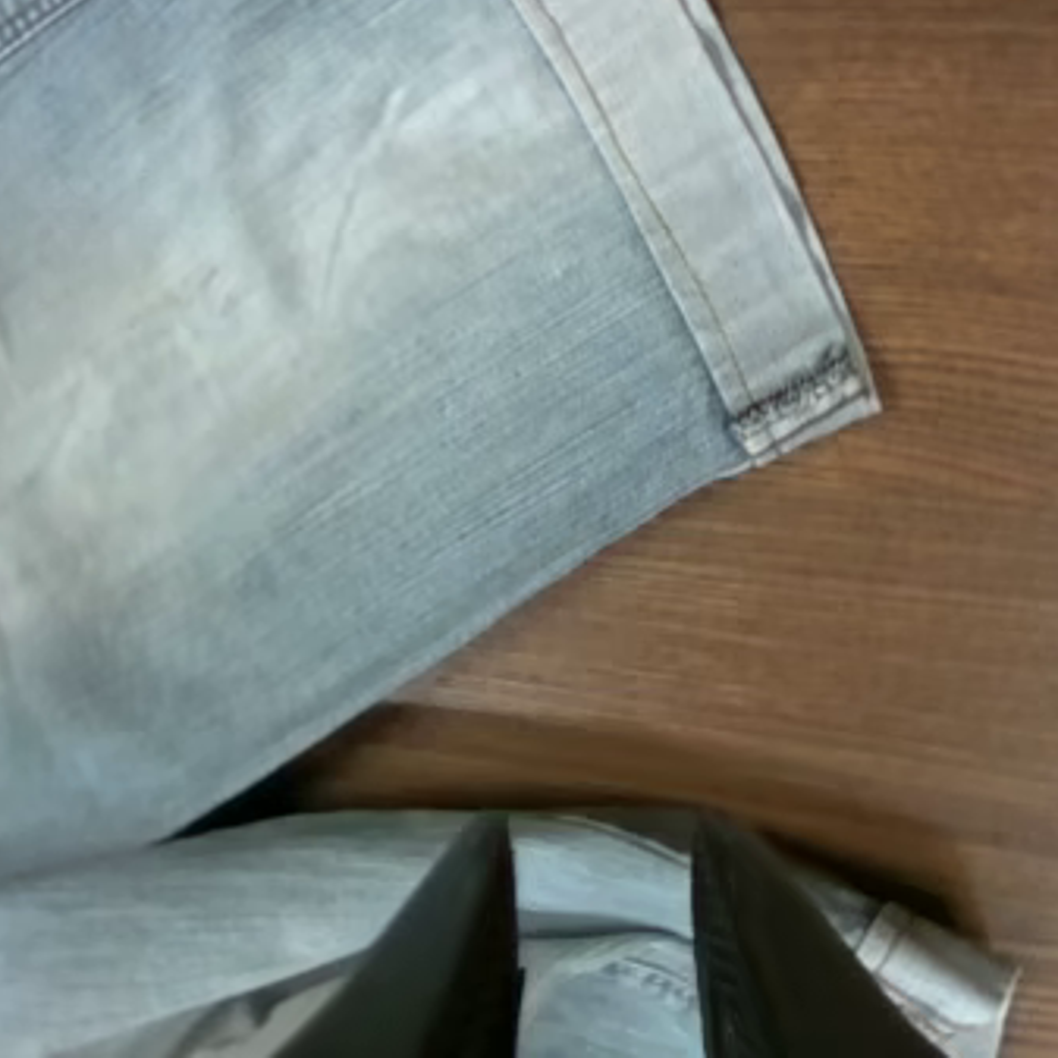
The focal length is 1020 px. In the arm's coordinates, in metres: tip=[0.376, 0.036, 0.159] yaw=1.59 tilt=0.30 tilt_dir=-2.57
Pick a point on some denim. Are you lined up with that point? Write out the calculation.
Denim: pixel (271, 287)
Where the gripper would land: (737, 513)
Gap right in the picture: about -0.126 m
Gap up in the picture: about 0.056 m
Picture right, in the arm's axes = (cos(yaw), sin(yaw)) = (cos(1.59), sin(1.59)) = (-0.019, 1.000)
Picture up, in the arm's axes = (-sin(yaw), cos(yaw)) = (-1.000, -0.019)
Move = gap right * picture right + gap up * picture up = -0.126 * (-0.019, 1.000) + 0.056 * (-1.000, -0.019) = (-0.054, -0.127) m
New position = tip + move = (0.376, 0.036) + (-0.054, -0.127) = (0.322, -0.091) m
Distance to move = sqrt((-0.054)^2 + (-0.127)^2) = 0.138 m
Lined up (within 0.02 m)? 0.138 >= 0.02, so no
